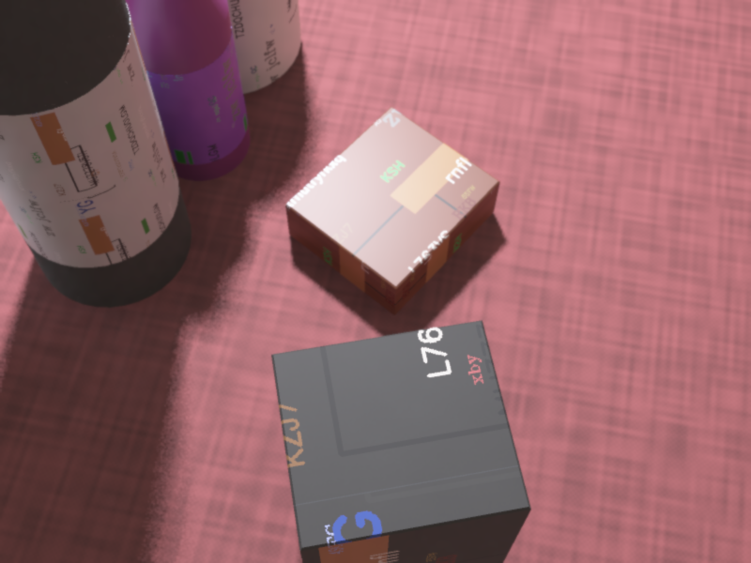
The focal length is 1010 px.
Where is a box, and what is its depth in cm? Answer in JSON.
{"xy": [391, 209], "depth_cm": 48.1}
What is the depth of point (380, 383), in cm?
33.2
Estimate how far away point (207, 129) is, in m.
0.49
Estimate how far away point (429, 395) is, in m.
0.33
